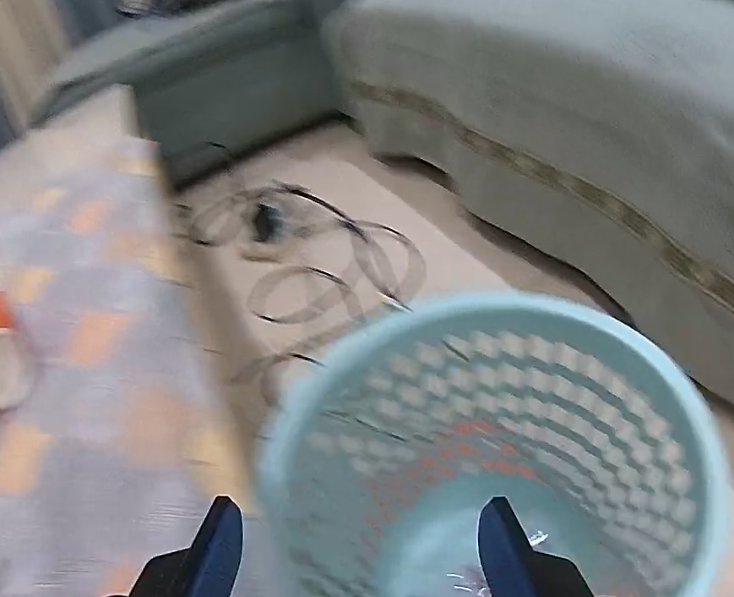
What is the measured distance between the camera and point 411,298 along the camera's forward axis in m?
0.88

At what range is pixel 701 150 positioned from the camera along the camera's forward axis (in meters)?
0.45

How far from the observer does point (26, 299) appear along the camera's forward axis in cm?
37.5

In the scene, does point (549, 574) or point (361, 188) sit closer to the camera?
point (549, 574)

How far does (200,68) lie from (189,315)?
1059 millimetres

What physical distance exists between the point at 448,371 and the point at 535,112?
0.46 m

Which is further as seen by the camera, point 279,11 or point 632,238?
point 279,11

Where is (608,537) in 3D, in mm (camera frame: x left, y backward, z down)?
(-199, -359, 187)

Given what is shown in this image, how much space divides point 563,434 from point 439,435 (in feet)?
0.34

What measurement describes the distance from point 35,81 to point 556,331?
229.0 cm

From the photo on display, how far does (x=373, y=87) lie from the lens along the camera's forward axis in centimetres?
107.1

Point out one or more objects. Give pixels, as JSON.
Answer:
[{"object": "light blue mesh bin", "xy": [704, 479]}]

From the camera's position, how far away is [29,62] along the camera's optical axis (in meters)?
1.69

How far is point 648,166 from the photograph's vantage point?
1.740ft

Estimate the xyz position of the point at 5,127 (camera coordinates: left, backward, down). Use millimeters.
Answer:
(1520, -1754, -806)

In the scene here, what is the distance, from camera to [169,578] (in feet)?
0.25

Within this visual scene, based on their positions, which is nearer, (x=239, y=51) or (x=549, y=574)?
(x=549, y=574)

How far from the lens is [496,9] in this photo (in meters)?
0.68
